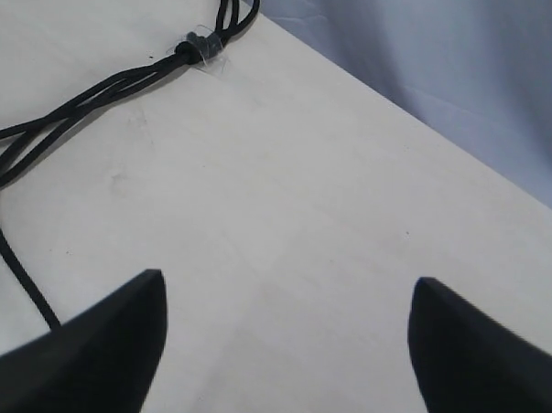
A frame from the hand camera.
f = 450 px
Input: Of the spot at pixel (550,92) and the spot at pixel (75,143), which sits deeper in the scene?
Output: spot at pixel (550,92)
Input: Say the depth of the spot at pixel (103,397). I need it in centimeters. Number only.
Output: 8.5
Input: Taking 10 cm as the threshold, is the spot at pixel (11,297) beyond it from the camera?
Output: yes
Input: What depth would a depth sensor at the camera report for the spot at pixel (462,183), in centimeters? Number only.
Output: 49.8
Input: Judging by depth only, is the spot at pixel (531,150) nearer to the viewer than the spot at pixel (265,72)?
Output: no
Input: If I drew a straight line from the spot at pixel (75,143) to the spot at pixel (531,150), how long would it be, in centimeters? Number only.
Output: 67.2
